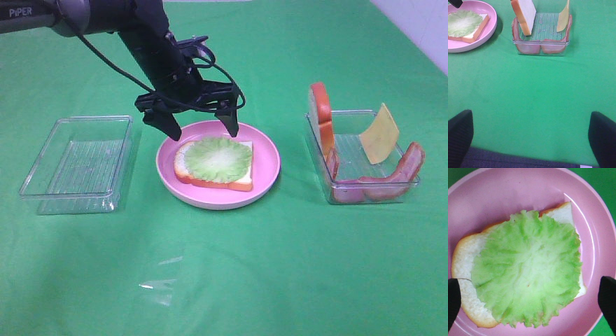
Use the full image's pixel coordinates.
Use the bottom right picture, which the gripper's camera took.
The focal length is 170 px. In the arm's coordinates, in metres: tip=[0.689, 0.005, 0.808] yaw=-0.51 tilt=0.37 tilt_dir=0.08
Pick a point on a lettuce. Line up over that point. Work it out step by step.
Lettuce: at (526, 276)
Spot straight below the gripper: (512, 268)
Gap right in the image ≈ 0.014 m
Gap up in the image ≈ -0.009 m
Image right, in the arm's axes = (cos(yaw), sin(yaw)) = (cos(-0.51), sin(-0.51)) = (0.873, -0.488)
Image up, in the arm's axes = (-sin(yaw), cos(yaw)) = (0.488, 0.873)
Move = gap right * image right + gap up * image up = 0.014 * (0.873, -0.488) + (-0.009) * (0.488, 0.873) = (0.008, -0.015) m
Goal = tip + move = (0.689, 0.005) + (0.008, -0.015) = (0.697, -0.010) m
Length of the move = sqrt(0.008^2 + (-0.015)^2) = 0.017 m
Lined up before moving (within 0.02 m)? 0.017 < 0.02, so yes
